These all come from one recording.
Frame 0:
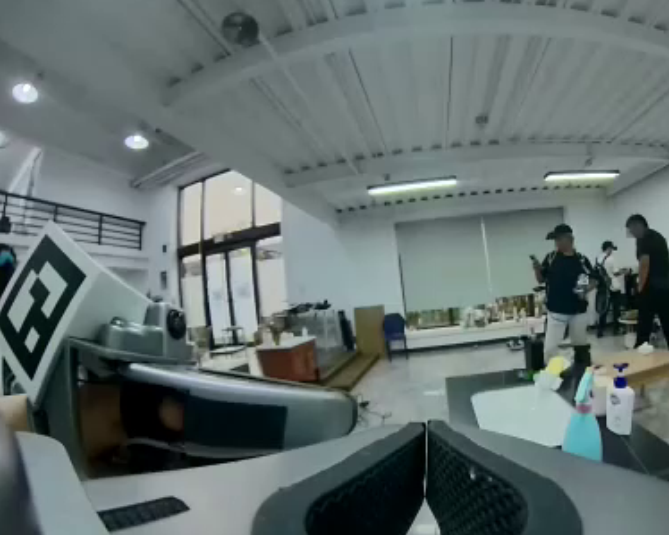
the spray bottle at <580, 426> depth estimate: 30 cm
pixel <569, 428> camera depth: 32 cm
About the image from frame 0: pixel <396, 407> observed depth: 246 cm
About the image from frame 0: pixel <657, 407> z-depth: 91 cm
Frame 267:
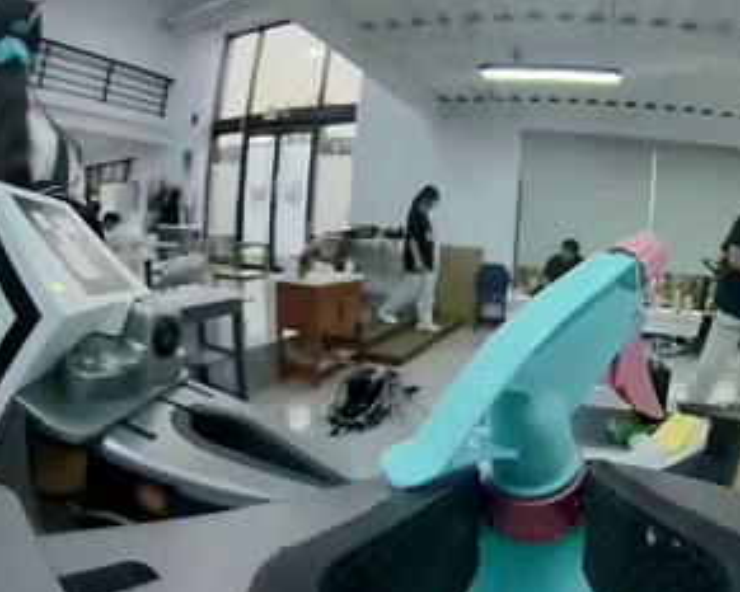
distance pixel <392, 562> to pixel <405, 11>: 346 cm
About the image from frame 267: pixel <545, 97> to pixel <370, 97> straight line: 230 cm
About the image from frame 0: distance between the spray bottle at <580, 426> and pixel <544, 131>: 342 cm
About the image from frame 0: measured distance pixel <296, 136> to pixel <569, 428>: 314 cm
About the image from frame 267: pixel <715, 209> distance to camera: 315 cm
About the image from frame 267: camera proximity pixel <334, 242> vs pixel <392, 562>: pixel <392, 562>
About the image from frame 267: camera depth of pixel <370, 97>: 490 cm
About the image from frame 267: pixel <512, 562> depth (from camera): 10 cm
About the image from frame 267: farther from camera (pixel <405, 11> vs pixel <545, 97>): pixel <545, 97>
